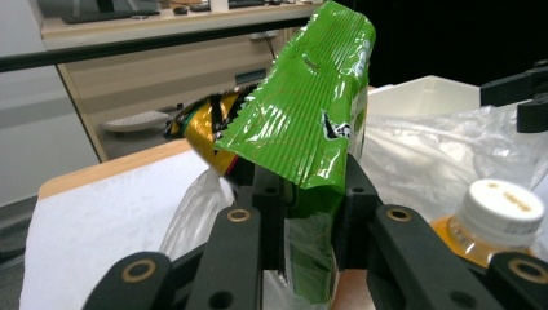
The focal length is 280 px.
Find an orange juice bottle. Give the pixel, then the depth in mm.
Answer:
(498, 215), 130 mm

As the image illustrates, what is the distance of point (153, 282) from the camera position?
0.053 meters

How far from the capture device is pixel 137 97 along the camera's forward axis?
1373 mm

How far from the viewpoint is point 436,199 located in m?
0.263

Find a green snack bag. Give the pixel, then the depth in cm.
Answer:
(304, 123), 8.8 cm

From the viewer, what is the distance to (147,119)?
1.813 metres

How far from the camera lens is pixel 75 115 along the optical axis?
4.038 feet

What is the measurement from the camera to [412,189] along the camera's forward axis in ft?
0.884

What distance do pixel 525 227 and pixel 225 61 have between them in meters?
1.576

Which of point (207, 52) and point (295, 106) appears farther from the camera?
point (207, 52)

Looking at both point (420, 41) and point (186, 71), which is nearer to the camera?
point (420, 41)

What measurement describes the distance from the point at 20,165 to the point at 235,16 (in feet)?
3.825

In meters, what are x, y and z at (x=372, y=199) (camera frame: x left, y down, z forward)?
(-0.026, 0.012, 0.073)

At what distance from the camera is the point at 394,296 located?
63 millimetres

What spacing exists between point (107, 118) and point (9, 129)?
35.1 centimetres

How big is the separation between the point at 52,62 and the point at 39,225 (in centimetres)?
76.2

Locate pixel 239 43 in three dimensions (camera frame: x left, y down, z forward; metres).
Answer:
(0.192, -0.620, 1.548)

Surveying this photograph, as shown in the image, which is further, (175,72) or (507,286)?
(175,72)

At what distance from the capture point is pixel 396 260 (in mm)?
57
